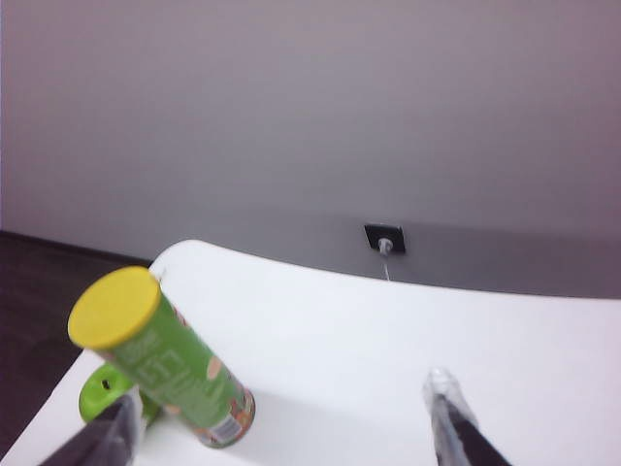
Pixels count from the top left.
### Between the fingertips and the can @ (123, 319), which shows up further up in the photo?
the can @ (123, 319)

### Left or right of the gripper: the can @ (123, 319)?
left

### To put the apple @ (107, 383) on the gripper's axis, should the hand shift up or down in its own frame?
down

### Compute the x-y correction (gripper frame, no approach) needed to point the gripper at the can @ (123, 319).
left 135 mm / down 142 mm

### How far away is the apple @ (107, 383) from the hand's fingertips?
443 mm

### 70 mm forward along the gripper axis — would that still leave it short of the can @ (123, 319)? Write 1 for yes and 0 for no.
1

